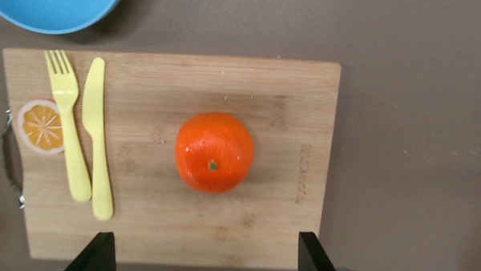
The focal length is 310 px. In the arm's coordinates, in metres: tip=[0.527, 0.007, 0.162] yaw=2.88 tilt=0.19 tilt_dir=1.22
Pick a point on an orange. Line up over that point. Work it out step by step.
Orange: at (214, 149)
Going straight down, the gripper lands at: (216, 158)
Gap right in the image ≈ -0.001 m
Gap up in the image ≈ 0.008 m
Image right, in the arm's axes = (cos(yaw), sin(yaw)) = (cos(2.88), sin(2.88)) = (-0.966, 0.259)
Image up, in the arm's axes = (-sin(yaw), cos(yaw)) = (-0.259, -0.966)
Move = gap right * image right + gap up * image up = -0.001 * (-0.966, 0.259) + 0.008 * (-0.259, -0.966) = (-0.001, -0.008) m
Goal = tip + move = (0.527, 0.007) + (-0.001, -0.008) = (0.526, -0.001) m
Distance to move = sqrt((-0.001)^2 + (-0.008)^2) = 0.008 m
Already lined up (within 0.02 m)? 0.008 < 0.02, so yes
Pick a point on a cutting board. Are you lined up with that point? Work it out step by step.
Cutting board: at (164, 222)
Going straight down, the gripper lands at: (216, 158)
Gap right in the image ≈ -0.063 m
Gap up in the image ≈ -0.098 m
Image right, in the arm's axes = (cos(yaw), sin(yaw)) = (cos(2.88), sin(2.88)) = (-0.966, 0.259)
Image up, in the arm's axes = (-sin(yaw), cos(yaw)) = (-0.259, -0.966)
Move = gap right * image right + gap up * image up = -0.063 * (-0.966, 0.259) + (-0.098) * (-0.259, -0.966) = (0.086, 0.078) m
Goal = tip + move = (0.527, 0.007) + (0.086, 0.078) = (0.613, 0.085) m
Distance to move = sqrt(0.086^2 + 0.078^2) = 0.116 m
Lined up (within 0.02 m)? 0.116 >= 0.02, so no
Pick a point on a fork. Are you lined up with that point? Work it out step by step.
Fork: at (62, 78)
Going straight down, the gripper lands at: (216, 158)
Gap right in the image ≈ -0.150 m
Gap up in the image ≈ 0.065 m
Image right, in the arm's axes = (cos(yaw), sin(yaw)) = (cos(2.88), sin(2.88)) = (-0.966, 0.259)
Image up, in the arm's axes = (-sin(yaw), cos(yaw)) = (-0.259, -0.966)
Move = gap right * image right + gap up * image up = -0.150 * (-0.966, 0.259) + 0.065 * (-0.259, -0.966) = (0.128, -0.102) m
Goal = tip + move = (0.527, 0.007) + (0.128, -0.102) = (0.655, -0.095) m
Distance to move = sqrt(0.128^2 + (-0.102)^2) = 0.164 m
Lined up (within 0.02 m)? 0.164 >= 0.02, so no
